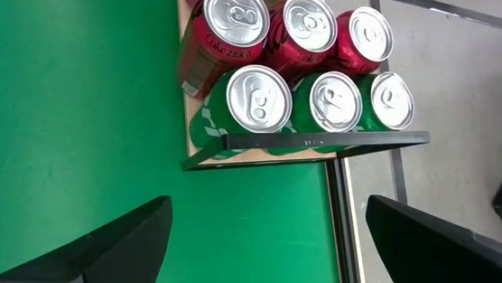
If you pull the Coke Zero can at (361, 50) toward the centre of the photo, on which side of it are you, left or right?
left
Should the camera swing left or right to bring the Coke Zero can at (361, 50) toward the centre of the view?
right
